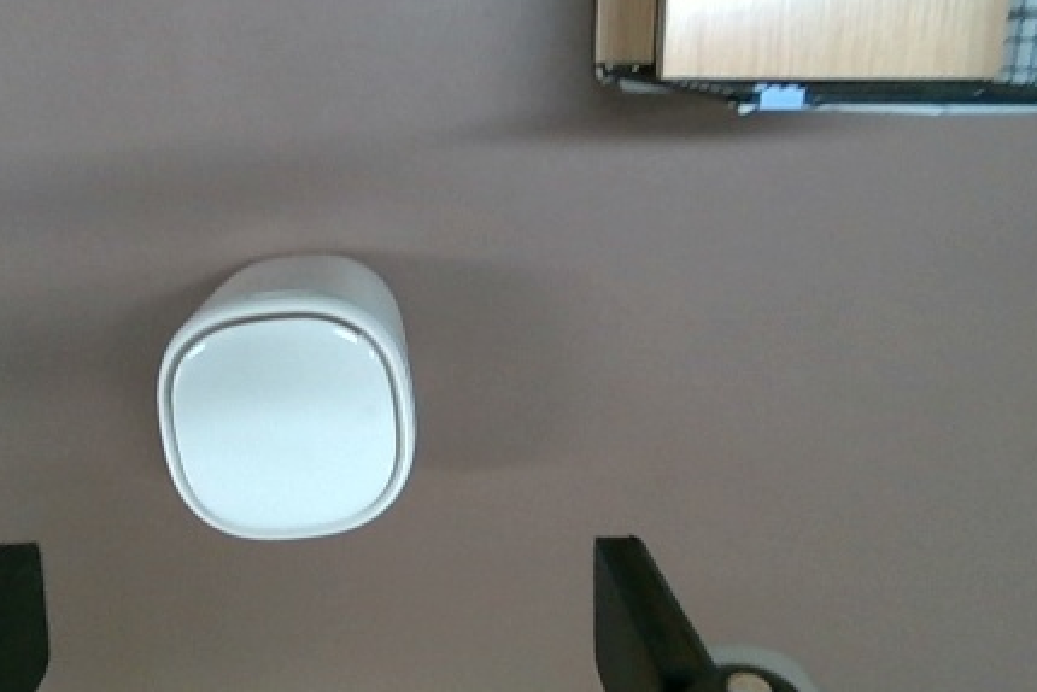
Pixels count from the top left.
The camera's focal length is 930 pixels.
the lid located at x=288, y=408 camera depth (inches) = 19.0
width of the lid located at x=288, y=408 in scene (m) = 0.127
